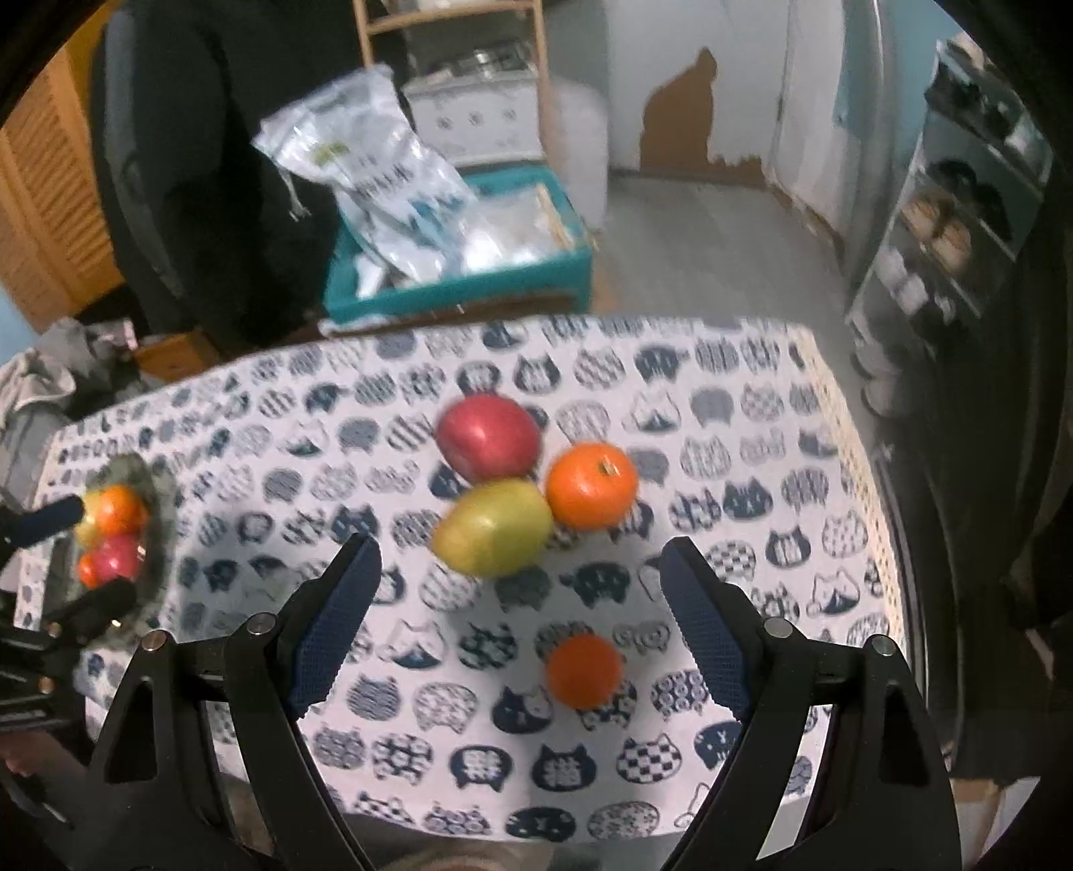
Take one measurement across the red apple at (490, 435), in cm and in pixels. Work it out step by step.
Physical size ~ 7.4 cm
Edges: (436, 443), (540, 429)
Size in the image = sqrt((540 - 436)**2 + (443 - 429)**2) = 105 px
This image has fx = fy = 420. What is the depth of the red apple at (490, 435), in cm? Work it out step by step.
Depth = focal length * physical size / size in the image = 420 * 7.4 / 105 = 29.6 cm
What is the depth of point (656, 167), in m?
1.320
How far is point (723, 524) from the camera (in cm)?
28.2
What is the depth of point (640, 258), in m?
1.038
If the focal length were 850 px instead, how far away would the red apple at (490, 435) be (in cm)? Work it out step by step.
Depth = focal length * physical size / size in the image = 850 * 7.4 / 105 = 59.9 cm
